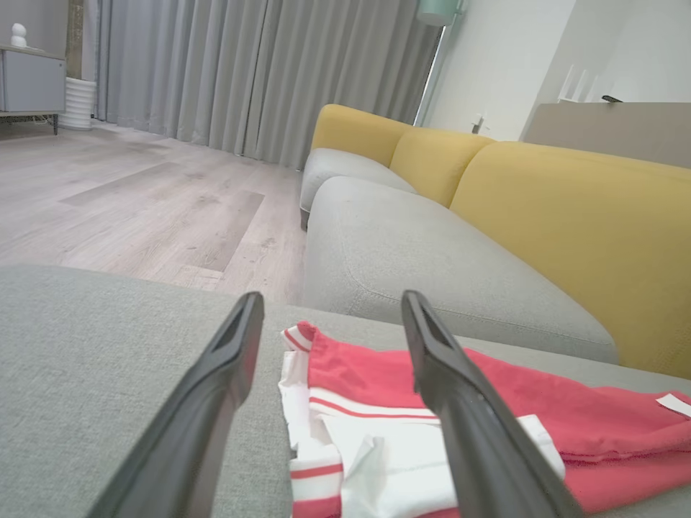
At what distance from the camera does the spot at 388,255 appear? ~66.8 cm
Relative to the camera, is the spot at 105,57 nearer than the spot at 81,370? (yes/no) no
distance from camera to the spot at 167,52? ~306.4 cm
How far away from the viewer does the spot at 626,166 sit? ~86.5 cm
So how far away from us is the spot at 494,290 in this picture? ~65.2 cm
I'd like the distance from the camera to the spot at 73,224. ~118.6 cm
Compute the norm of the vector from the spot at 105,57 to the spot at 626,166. ~385.3 cm
